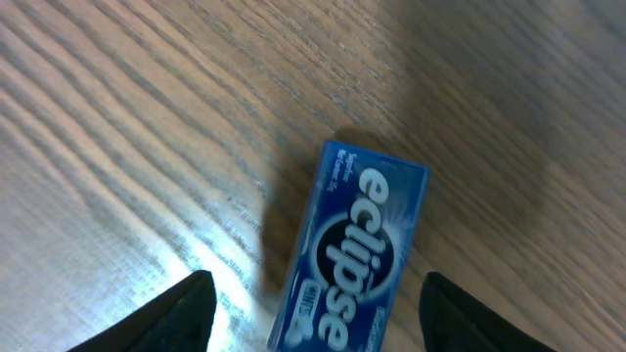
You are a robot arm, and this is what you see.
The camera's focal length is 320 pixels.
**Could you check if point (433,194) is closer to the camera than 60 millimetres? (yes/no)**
no

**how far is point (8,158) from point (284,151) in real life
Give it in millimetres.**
roughly 114 millimetres

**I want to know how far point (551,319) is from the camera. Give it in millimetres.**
roughly 132 millimetres

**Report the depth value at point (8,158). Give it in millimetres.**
roughly 130 millimetres

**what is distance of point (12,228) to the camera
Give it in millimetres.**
roughly 130 millimetres

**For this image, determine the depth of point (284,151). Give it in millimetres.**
roughly 131 millimetres

